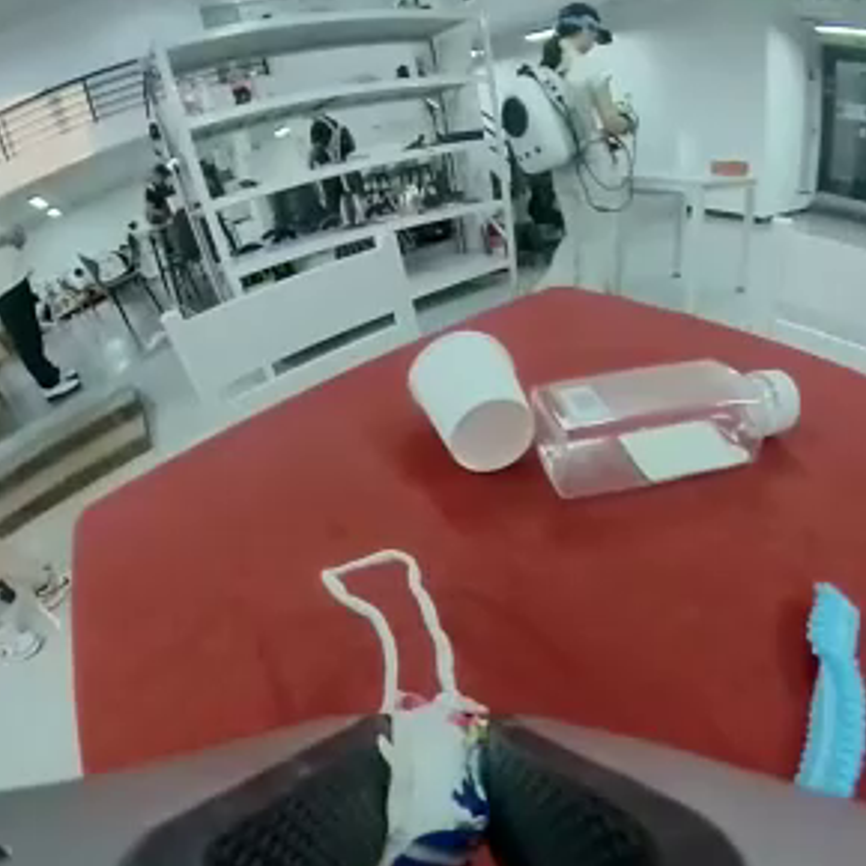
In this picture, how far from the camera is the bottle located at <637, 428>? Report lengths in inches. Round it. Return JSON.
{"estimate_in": 9}

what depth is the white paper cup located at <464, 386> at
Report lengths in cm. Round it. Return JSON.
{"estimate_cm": 25}

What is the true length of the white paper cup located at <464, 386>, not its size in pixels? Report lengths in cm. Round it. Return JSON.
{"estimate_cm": 9}

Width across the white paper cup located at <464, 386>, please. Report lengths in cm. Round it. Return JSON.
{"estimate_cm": 6}

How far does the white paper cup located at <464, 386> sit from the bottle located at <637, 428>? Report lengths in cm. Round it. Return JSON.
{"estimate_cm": 10}

